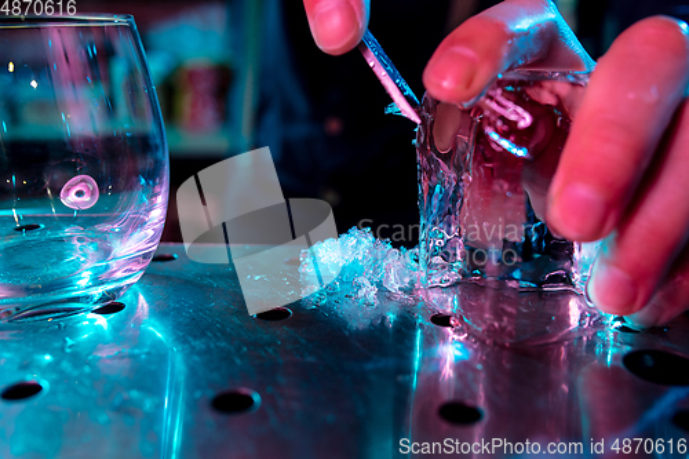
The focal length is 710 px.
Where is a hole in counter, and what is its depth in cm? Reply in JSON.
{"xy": [236, 401], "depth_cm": 14.8}
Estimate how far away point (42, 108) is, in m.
0.169
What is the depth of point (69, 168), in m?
0.175
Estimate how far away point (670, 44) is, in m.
0.169
